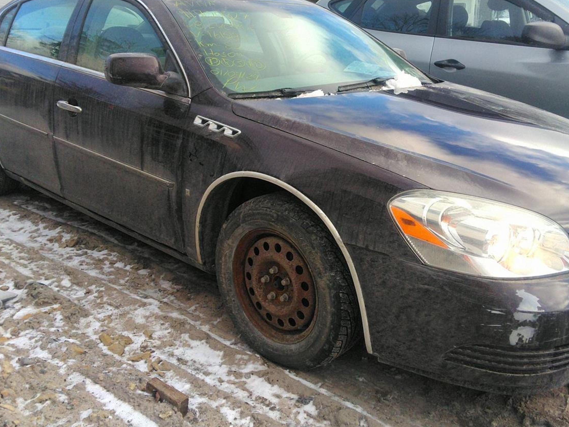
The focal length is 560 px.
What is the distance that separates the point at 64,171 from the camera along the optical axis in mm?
3545

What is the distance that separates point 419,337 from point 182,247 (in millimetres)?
1359

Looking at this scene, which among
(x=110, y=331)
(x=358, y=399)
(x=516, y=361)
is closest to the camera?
(x=516, y=361)

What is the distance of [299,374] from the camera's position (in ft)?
8.26

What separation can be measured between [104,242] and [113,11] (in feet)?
4.98

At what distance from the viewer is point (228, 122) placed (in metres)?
2.56

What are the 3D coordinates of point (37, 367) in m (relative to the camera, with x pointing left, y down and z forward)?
(1.09, 0.68, 2.54)

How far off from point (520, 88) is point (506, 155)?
258 centimetres

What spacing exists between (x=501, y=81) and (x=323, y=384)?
3209 millimetres

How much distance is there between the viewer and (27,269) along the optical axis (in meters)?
3.45

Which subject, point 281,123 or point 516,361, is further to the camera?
point 281,123

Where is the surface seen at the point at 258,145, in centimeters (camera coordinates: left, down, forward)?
(11, -30, 243)

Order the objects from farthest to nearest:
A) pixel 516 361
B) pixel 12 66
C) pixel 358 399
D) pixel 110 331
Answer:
pixel 12 66
pixel 110 331
pixel 358 399
pixel 516 361

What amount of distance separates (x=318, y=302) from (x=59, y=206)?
295 centimetres

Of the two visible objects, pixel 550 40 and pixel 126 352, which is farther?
pixel 550 40

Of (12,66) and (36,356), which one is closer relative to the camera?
(36,356)

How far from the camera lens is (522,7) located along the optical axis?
4.53m

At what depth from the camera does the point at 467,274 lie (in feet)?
6.21

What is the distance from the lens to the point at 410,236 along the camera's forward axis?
199 cm

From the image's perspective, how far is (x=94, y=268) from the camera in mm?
3477

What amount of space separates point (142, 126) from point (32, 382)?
51.6 inches

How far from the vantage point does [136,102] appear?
2.97 meters

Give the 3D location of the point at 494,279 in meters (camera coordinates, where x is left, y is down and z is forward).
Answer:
(-0.71, 0.22, 1.87)
